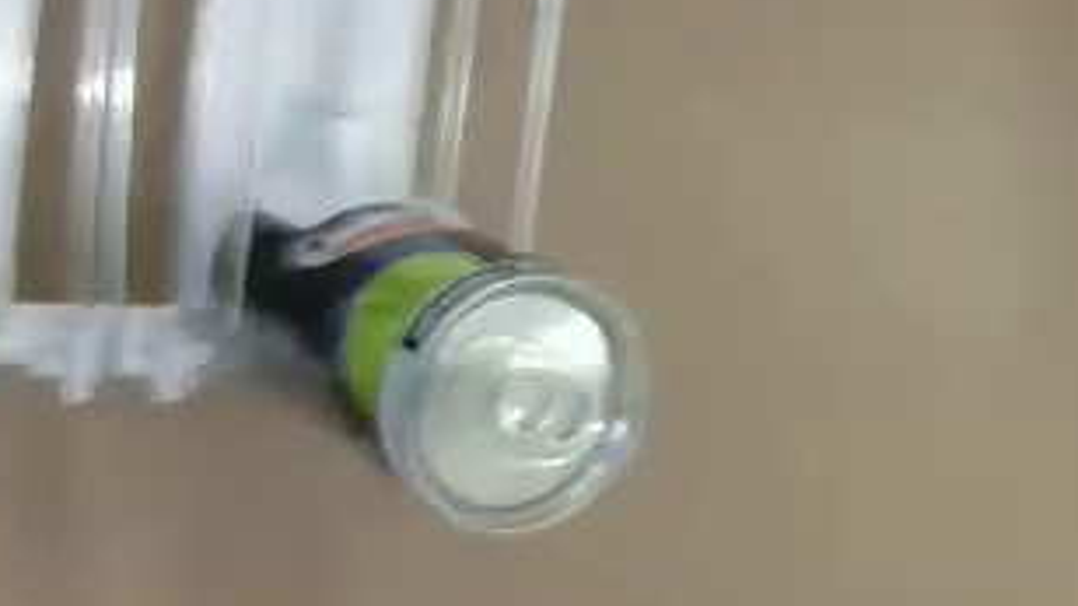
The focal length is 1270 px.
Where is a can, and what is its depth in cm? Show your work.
Location: (491, 376)
Opposite edges: (357, 425), (525, 256)
Apparent size = √((525 - 357)² + (425 - 256)²) = 238 px
Physical size ≈ 4.8 cm
Depth = focal length · physical size / apparent size = 1270 · 4.8 / 238 = 25.6 cm
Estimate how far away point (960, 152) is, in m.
0.518
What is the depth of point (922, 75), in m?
0.497
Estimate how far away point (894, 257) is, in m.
0.509
